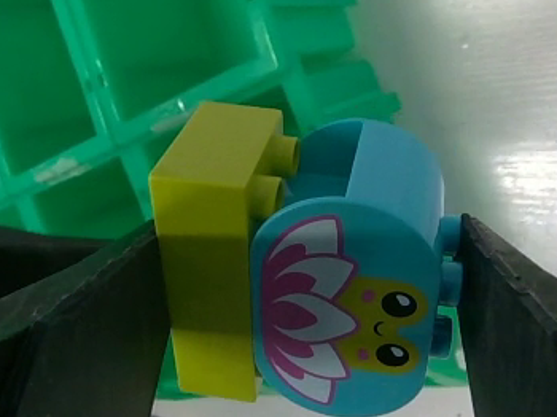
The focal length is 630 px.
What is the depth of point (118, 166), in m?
0.435
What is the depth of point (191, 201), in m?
0.123
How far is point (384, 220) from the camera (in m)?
0.118
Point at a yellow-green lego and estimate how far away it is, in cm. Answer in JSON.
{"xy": [218, 179], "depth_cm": 12.2}
